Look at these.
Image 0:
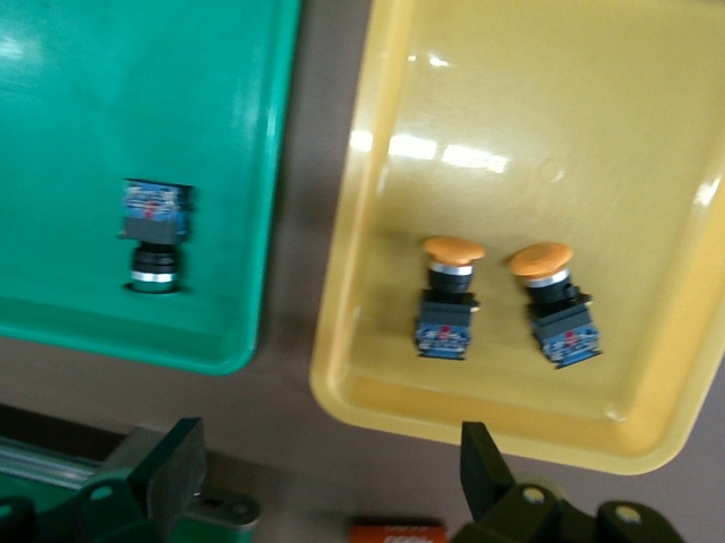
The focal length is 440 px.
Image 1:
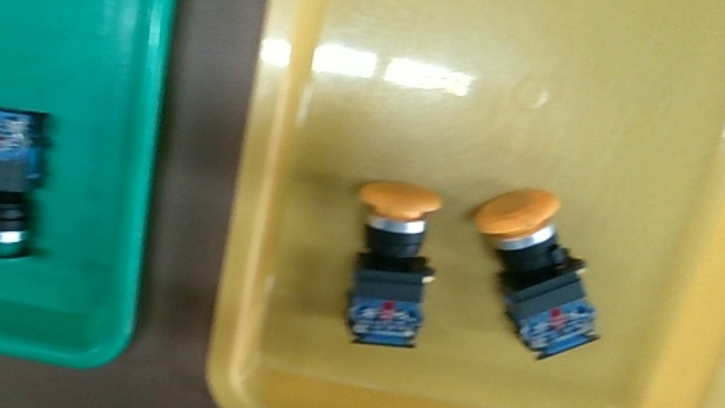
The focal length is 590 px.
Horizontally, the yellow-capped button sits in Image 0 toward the right.
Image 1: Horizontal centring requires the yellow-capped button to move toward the left.
